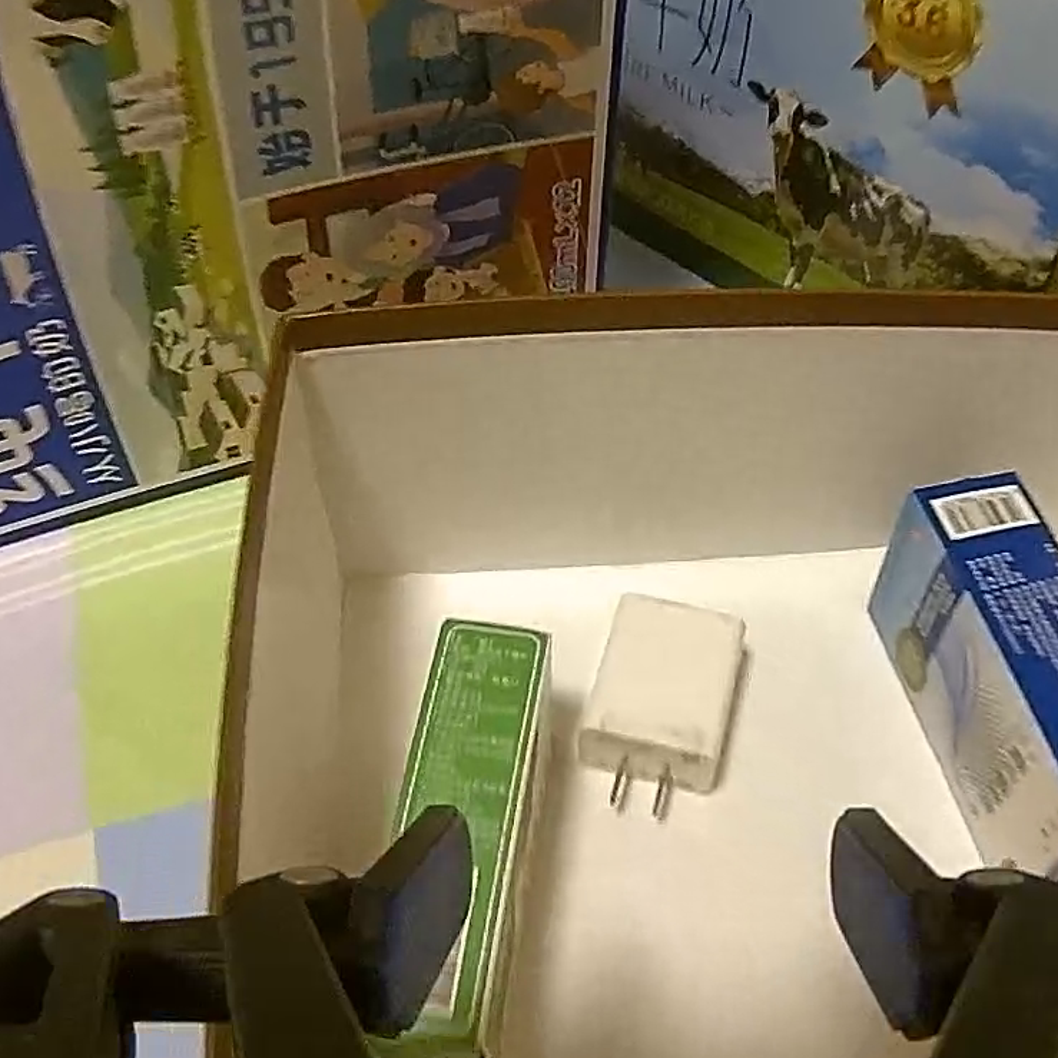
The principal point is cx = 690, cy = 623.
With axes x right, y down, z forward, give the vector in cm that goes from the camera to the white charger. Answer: [0.2, 4.0, 31.1]
